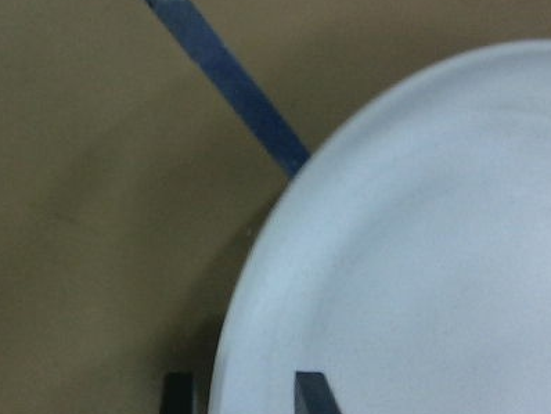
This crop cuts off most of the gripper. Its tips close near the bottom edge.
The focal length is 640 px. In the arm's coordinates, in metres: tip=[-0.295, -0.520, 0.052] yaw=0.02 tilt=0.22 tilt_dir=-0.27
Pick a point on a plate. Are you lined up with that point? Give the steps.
Plate: pixel (442, 265)
Where the gripper would land: (225, 377)
Gap right in the image ≈ 0.073 m
Gap up in the image ≈ 0.023 m
Image right, in the arm's axes = (cos(yaw), sin(yaw)) = (cos(0.02), sin(0.02)) = (1.000, 0.020)
Image up, in the arm's axes = (-sin(yaw), cos(yaw)) = (-0.020, 1.000)
Move = gap right · image right + gap up · image up = 0.073 · (1.000, 0.020) + 0.023 · (-0.020, 1.000) = (0.073, 0.024) m
New position = tip + move = (-0.295, -0.520) + (0.073, 0.024) = (-0.222, -0.496) m
Distance to move = √(0.073² + 0.024²) = 0.077 m
Lined up (within 0.02 m)? 0.077 ≥ 0.02, so no
